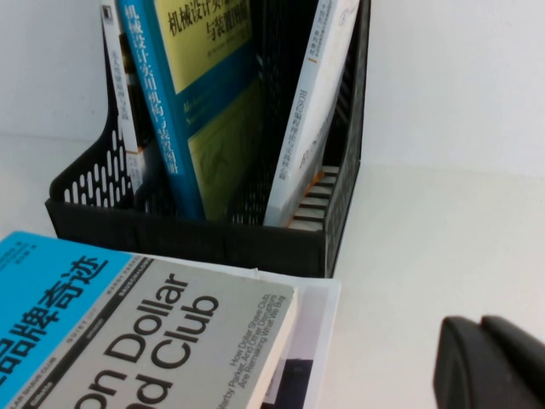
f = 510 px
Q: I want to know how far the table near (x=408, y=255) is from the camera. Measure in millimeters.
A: Somewhere near 515mm.
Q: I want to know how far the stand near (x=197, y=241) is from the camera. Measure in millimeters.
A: Somewhere near 440mm.
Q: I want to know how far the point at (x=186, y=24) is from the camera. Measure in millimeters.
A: Somewhere near 452mm.
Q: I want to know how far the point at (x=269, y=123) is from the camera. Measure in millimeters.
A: Somewhere near 549mm.
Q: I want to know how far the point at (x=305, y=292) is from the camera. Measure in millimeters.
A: Somewhere near 415mm.
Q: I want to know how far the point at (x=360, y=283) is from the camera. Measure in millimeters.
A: Somewhere near 488mm.
